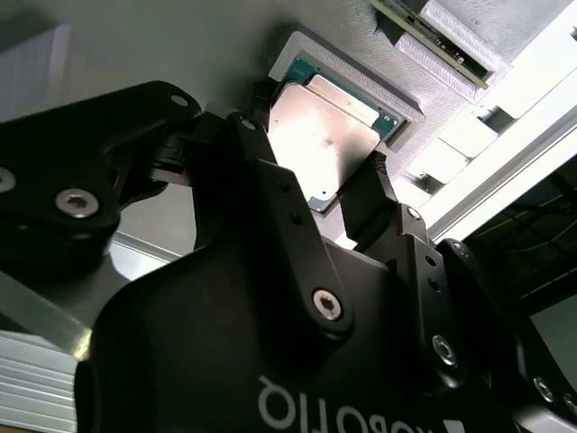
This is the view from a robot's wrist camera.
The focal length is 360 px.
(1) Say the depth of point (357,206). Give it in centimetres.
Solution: Approximately 15.3 centimetres.
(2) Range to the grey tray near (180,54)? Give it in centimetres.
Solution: Approximately 13.1 centimetres.
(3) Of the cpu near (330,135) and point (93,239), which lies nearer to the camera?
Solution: Point (93,239).
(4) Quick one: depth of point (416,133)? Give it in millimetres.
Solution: Approximately 144 millimetres.
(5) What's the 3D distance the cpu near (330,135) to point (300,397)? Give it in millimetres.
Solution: Approximately 108 millimetres.
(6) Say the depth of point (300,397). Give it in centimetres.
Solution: Approximately 6.1 centimetres.
